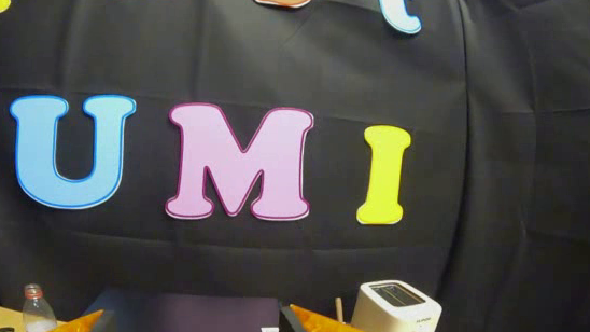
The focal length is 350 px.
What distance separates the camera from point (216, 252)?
82.1 cm

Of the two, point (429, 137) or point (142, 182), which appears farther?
point (429, 137)

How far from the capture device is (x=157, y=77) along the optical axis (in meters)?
0.799

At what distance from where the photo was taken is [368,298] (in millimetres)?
724

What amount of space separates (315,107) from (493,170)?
2.171ft

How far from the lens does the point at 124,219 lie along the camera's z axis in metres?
0.756

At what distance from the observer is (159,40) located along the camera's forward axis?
2.643ft

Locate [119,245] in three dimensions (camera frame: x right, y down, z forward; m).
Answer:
(-0.412, 0.223, 0.749)

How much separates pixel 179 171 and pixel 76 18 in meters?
0.555

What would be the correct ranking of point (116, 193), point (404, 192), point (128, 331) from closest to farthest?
point (128, 331), point (116, 193), point (404, 192)

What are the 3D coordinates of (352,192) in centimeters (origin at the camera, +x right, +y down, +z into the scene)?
(15.9, 8.0, 94.9)

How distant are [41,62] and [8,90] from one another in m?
0.122

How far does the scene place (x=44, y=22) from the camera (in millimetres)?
692

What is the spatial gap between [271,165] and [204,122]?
203 millimetres

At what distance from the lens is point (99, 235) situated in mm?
735

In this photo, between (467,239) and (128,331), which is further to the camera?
(467,239)

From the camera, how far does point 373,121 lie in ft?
3.229

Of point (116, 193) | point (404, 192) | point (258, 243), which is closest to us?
point (116, 193)

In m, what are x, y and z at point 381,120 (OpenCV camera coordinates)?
(0.251, -0.147, 0.993)

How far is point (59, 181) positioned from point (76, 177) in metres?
0.044

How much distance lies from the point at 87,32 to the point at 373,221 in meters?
0.969

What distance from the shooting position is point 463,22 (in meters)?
1.170
